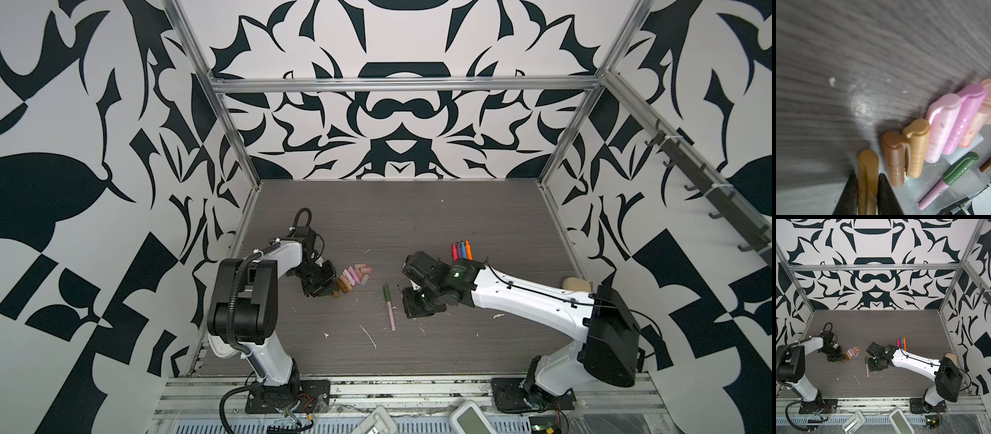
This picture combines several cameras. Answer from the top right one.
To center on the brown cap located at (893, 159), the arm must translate right.
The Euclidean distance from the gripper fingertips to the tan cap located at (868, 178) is 20 millimeters.
